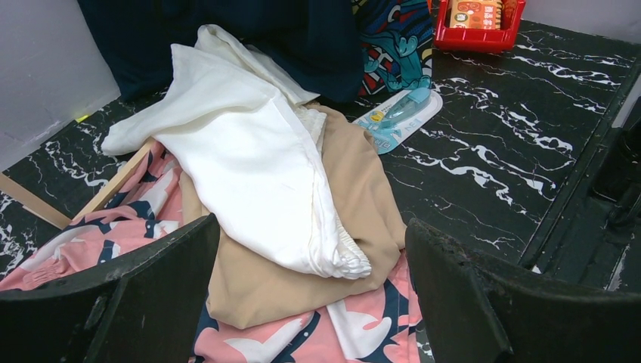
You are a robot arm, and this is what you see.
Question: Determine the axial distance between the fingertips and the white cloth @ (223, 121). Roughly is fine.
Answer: 26 centimeters

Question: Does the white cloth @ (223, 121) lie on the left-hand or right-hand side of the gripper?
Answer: Left

